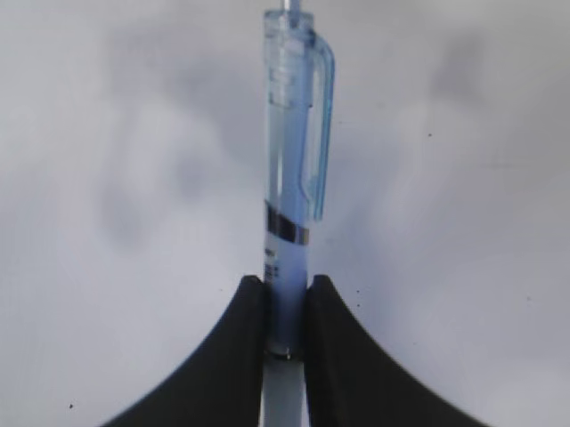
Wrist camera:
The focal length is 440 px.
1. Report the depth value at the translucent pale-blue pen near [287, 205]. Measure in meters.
Maybe 0.102 m.
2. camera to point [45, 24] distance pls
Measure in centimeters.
The camera is 18.6 cm from point [45, 24].
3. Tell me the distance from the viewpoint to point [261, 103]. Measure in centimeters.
Somewhere near 18.9 cm.
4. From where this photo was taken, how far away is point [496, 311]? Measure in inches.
About 7.9 in from the camera.
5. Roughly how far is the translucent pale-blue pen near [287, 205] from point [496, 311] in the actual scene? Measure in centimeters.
Roughly 14.7 cm in a straight line.
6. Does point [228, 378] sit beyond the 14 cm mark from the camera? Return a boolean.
False
